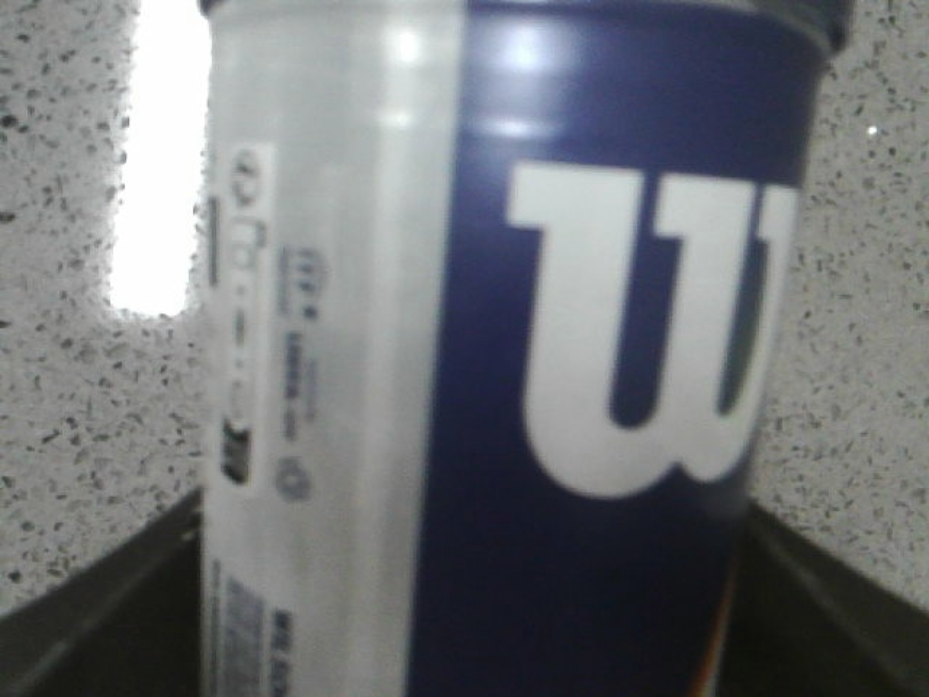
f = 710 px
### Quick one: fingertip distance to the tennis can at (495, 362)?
Roughly 2.3 inches

